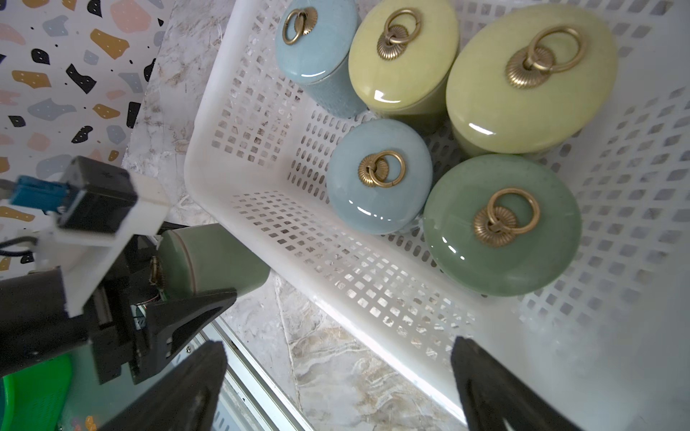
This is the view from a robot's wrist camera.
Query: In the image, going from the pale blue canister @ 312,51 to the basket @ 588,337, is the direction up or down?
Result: down
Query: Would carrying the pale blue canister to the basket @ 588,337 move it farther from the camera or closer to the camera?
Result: closer
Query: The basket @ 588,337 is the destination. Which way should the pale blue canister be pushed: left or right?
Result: right
